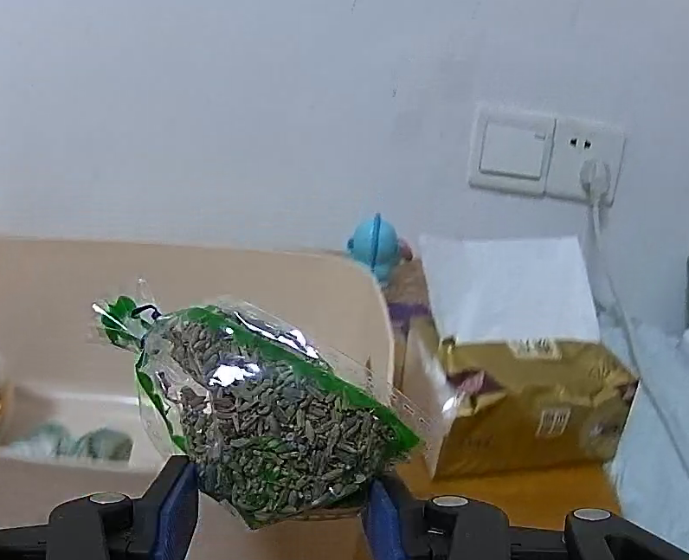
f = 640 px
The range from the camera to the gold packet at x=530, y=405 is 15 inches.
The offset in depth of the surface at x=327, y=109 relative to the green scrunchie at x=80, y=441 is 13 inches.
The distance between the camera and the surface at x=429, y=127 comes out to 26 inches.
Seen from the camera, the surface at x=69, y=161 lies at a depth of 27 inches.
Checking the surface at x=540, y=292 against the surface at x=505, y=433, the one with less depth is the surface at x=505, y=433.
The camera depth at the surface at x=96, y=418 is 16 inches.
The camera sees the surface at x=239, y=67 at a depth of 25 inches.
